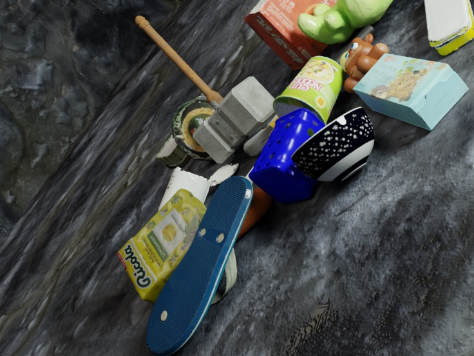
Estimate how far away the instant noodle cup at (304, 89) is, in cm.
98.9
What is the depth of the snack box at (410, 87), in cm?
82.1
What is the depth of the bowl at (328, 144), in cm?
81.1
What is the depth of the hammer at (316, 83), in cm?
108.3
